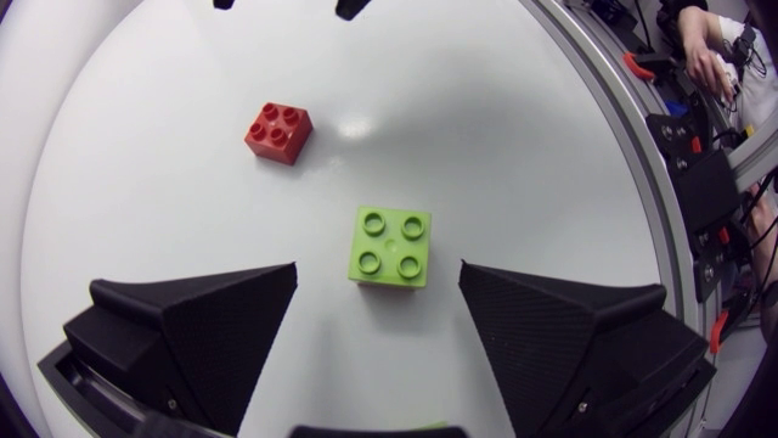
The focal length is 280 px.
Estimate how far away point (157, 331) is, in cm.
3.6
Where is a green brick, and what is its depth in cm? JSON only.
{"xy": [390, 245], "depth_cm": 11.0}
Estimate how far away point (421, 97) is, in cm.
18.5
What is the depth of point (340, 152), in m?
0.17
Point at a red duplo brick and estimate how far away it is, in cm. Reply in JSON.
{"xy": [280, 132], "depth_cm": 15.5}
